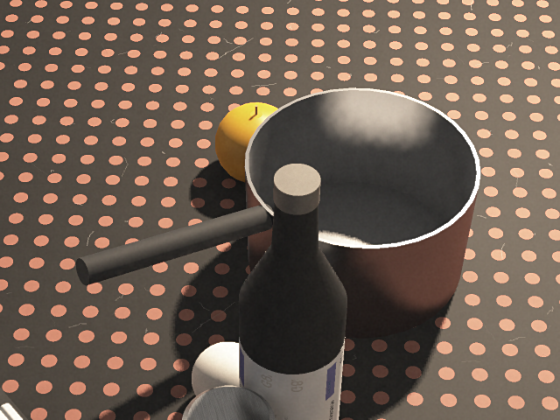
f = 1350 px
Question: Is the spot at x=258, y=220 less than 20 inches from the camera? Answer yes or no.
Answer: No.

Question: Give me the depth of the bottle at x=294, y=310. Report lengths in inches. No need to be exact.
Answer: About 36 inches.

Question: Let me check the distance from the spot at x=141, y=0 to the pot at x=366, y=199. Report lengths in inches. No need to be exact.
Answer: roughly 16 inches

Question: farther from camera: the spot at x=141, y=0 or the spot at x=440, y=292?
Answer: The spot at x=141, y=0, by depth.

